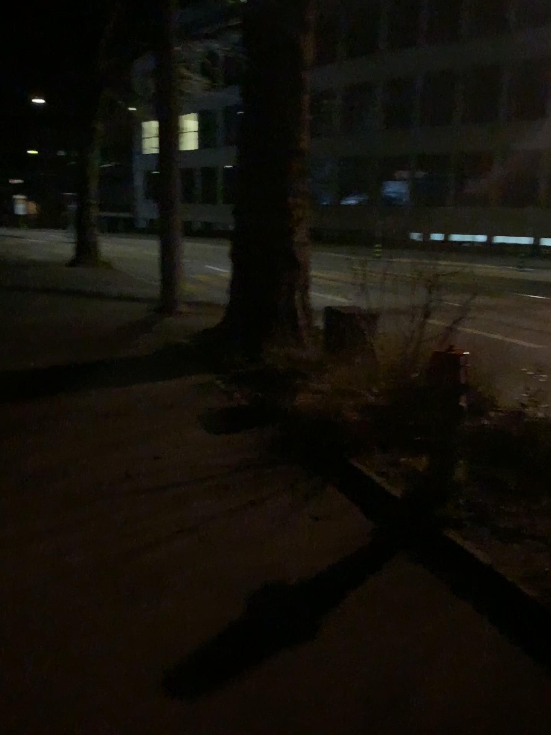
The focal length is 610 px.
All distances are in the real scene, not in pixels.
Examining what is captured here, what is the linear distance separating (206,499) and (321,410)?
1.31 m

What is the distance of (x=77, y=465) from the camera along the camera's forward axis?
3777 mm

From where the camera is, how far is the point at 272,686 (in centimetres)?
201

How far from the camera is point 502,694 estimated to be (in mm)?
1994

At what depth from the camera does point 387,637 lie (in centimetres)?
225

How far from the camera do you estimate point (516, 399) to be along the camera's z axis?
426 cm

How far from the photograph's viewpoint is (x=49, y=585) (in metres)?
2.52

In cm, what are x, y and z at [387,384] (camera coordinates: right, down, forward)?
(81, 18, 440)

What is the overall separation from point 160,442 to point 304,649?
7.35 ft

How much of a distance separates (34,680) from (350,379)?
9.75ft

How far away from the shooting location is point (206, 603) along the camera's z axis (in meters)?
2.43

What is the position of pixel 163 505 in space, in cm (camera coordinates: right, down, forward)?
(-59, 78, 329)

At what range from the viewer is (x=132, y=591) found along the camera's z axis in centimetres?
250

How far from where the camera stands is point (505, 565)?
261 cm

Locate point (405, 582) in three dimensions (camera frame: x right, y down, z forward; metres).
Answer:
(0.55, 0.95, 2.60)
